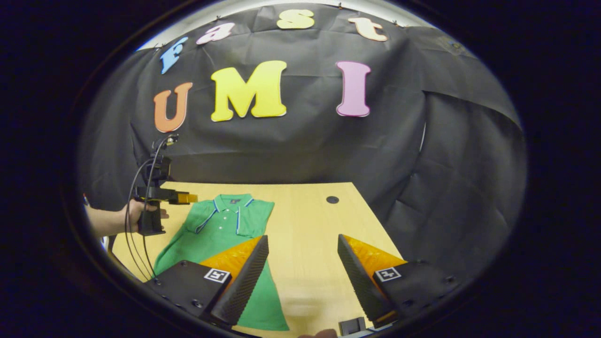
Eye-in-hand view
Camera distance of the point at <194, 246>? 320 mm
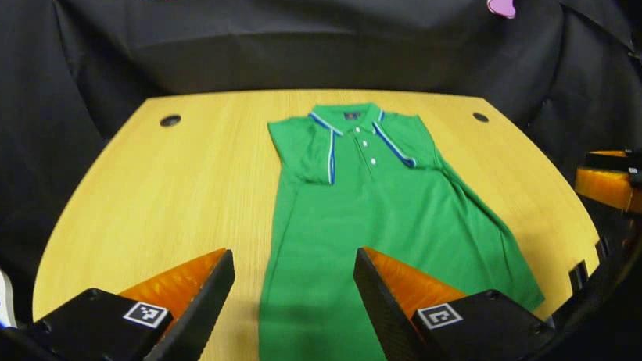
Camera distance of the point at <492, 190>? 394 mm
